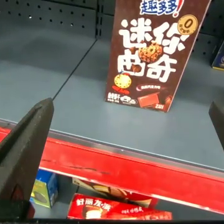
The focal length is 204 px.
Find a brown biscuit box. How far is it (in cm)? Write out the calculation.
Position in the image: (152, 53)
Edge pixels: (110, 46), (189, 56)
Span in pixels = √((189 − 110)² + (56 − 46)²) = 80 px
Actual span ≈ 9.0 cm
Distance from the camera = focal length × actual span ÷ span in pixels = 204 × 9.0 ÷ 80 = 22.9 cm
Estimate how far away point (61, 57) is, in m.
0.363
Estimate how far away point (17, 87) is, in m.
0.284
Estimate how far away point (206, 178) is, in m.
0.219
